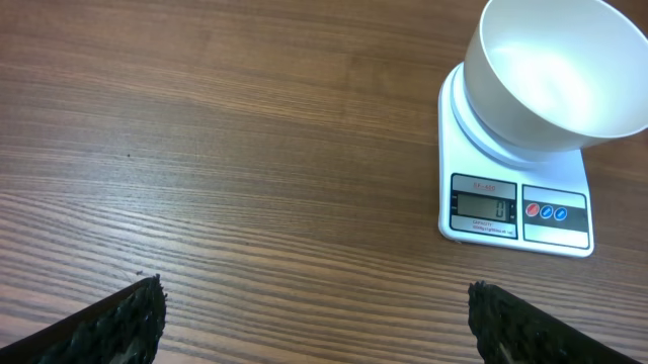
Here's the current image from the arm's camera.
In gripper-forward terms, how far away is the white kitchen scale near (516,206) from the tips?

19.9 cm or so.

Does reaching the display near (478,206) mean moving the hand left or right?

Right for the display near (478,206).

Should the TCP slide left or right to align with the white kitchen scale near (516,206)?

Right, as far as I can tell.

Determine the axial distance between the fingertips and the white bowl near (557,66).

29.6 cm.

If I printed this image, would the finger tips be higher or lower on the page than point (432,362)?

The finger tips are higher in the image.

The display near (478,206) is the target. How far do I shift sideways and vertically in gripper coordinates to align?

Go 14.4 cm right and 8.3 cm down.

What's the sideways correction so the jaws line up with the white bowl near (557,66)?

24.8 cm right or so.

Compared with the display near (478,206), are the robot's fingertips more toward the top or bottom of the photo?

The robot's fingertips are nearer the bottom of the photo than the display near (478,206).

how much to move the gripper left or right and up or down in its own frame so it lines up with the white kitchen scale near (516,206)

You'd move 18.3 cm right and 8.5 cm down.

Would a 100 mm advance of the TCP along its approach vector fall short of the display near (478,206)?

yes

